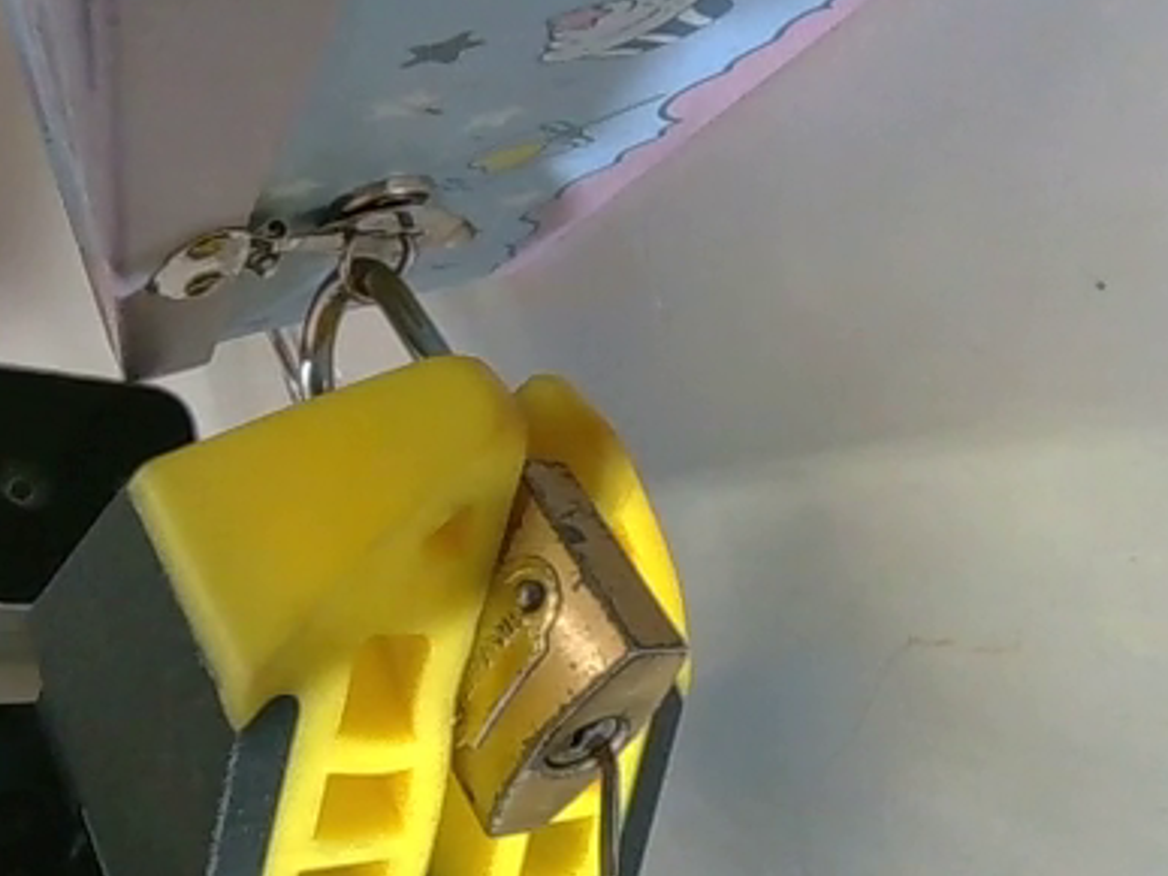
Give the pixel coordinates of the pale blue cartoon tin. Answer in JSON.
Answer:
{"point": [529, 7]}
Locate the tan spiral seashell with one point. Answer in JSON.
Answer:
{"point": null}
teleop here, will the tiny brass-gold padlock fit between the pads at 9 millimetres open? Answer in JSON.
Answer:
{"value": false}
How far away does the very small thin silver key sit from the point where this was shot in millimetres? No need to be exact. Answer in JSON.
Answer:
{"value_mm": 131}
